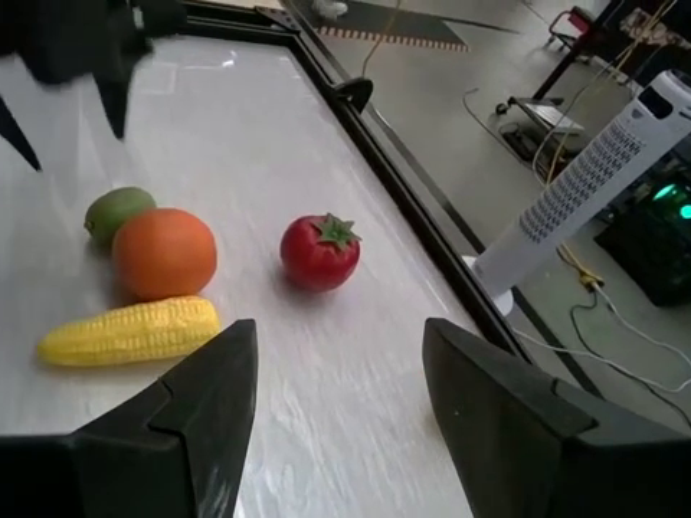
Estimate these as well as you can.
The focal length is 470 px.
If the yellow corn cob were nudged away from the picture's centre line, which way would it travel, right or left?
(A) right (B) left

(B)

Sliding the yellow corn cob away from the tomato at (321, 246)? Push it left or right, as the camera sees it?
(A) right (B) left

(B)

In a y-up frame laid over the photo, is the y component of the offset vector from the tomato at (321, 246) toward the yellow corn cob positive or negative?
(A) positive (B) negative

(B)

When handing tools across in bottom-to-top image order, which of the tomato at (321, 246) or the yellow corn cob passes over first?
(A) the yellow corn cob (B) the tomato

(A)

